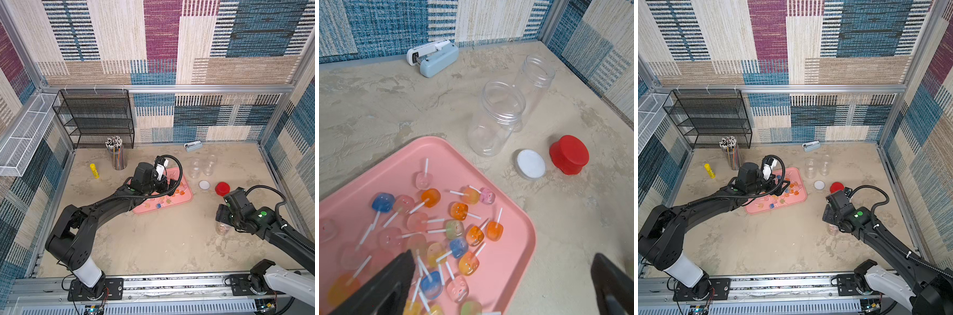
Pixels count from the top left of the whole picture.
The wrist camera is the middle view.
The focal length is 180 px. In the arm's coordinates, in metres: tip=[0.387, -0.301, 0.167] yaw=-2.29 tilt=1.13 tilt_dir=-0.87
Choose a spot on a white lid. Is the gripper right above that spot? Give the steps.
White lid: at (531, 164)
Where the gripper would land: (463, 284)
Error right in the picture ≈ 0.094 m
Error up in the picture ≈ 0.165 m
Picture right, in the arm's axes = (cos(yaw), sin(yaw)) = (cos(-2.29), sin(-2.29)) = (-0.659, -0.752)
Picture up, in the arm's axes = (-sin(yaw), cos(yaw)) = (0.752, -0.659)
Move = error right × picture right + error up × picture up = 0.094 × (-0.659, -0.752) + 0.165 × (0.752, -0.659) = (0.062, -0.179) m
New position = tip + move = (0.387, -0.301) + (0.062, -0.179) = (0.449, -0.480) m
Distance to move = √(0.062² + (-0.179)²) = 0.189 m
Lined up (within 0.02 m)? 0.189 ≥ 0.02, so no
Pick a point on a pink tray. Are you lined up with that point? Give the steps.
Pink tray: at (513, 256)
Where the gripper would land: (463, 284)
Error right in the picture ≈ 0.062 m
Error up in the picture ≈ 0.031 m
Picture right, in the arm's axes = (cos(yaw), sin(yaw)) = (cos(-2.29), sin(-2.29)) = (-0.659, -0.752)
Picture up, in the arm's axes = (-sin(yaw), cos(yaw)) = (0.752, -0.659)
Move = error right × picture right + error up × picture up = 0.062 × (-0.659, -0.752) + 0.031 × (0.752, -0.659) = (-0.018, -0.067) m
New position = tip + move = (0.387, -0.301) + (-0.018, -0.067) = (0.369, -0.368) m
Distance to move = √((-0.018)² + (-0.067)²) = 0.069 m
Lined up (within 0.02 m)? 0.069 ≥ 0.02, so no
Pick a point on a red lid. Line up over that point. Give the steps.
Red lid: at (569, 153)
Where the gripper would land: (463, 284)
Error right in the picture ≈ 0.164 m
Error up in the picture ≈ 0.190 m
Picture right, in the arm's axes = (cos(yaw), sin(yaw)) = (cos(-2.29), sin(-2.29)) = (-0.659, -0.752)
Picture up, in the arm's axes = (-sin(yaw), cos(yaw)) = (0.752, -0.659)
Move = error right × picture right + error up × picture up = 0.164 × (-0.659, -0.752) + 0.190 × (0.752, -0.659) = (0.035, -0.249) m
New position = tip + move = (0.387, -0.301) + (0.035, -0.249) = (0.422, -0.550) m
Distance to move = √(0.035² + (-0.249)²) = 0.251 m
Already lined up (within 0.02 m)? 0.251 ≥ 0.02, so no
